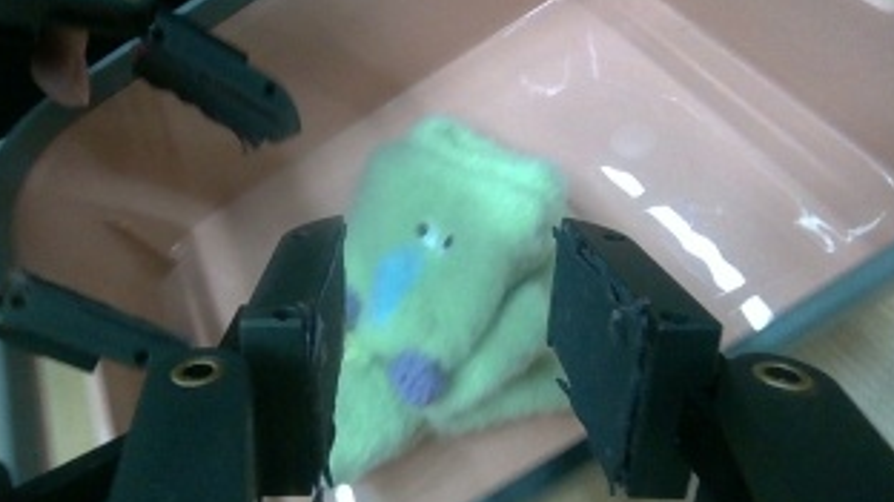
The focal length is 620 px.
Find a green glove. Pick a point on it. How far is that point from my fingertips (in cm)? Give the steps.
Where the fingertips would meet: pixel (437, 291), depth ≈ 11.2 cm
Green glove: pixel (445, 276), depth ≈ 17.9 cm
Forward = object depth − fingertip depth = 17.9 − 11.2 = 6.7 cm
Right of the fingertips ≈ 0.8 cm
Down from the fingertips ≈ 0.1 cm
Distance = √(forward² + right² + down²) = √(6.7² + 0.8² + 0.1²) = 6.7 cm
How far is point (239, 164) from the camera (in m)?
0.27
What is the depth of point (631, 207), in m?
0.22
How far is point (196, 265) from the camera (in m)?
0.28
